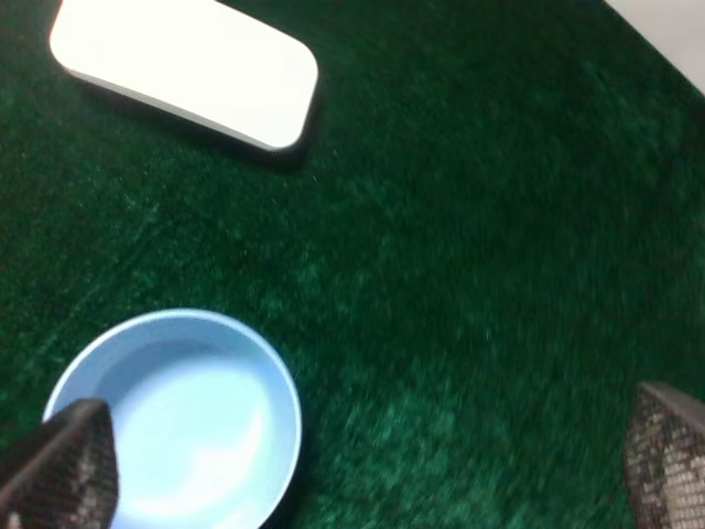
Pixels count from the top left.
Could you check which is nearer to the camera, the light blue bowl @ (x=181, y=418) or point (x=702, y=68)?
The light blue bowl @ (x=181, y=418)
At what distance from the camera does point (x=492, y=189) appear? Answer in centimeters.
About 43.5 centimeters
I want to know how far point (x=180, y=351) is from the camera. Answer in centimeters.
About 35.8 centimeters
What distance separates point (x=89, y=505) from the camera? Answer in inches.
About 3.9 inches
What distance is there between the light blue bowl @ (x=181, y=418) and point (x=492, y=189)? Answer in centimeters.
About 23.9 centimeters
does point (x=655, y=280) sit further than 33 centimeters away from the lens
Yes
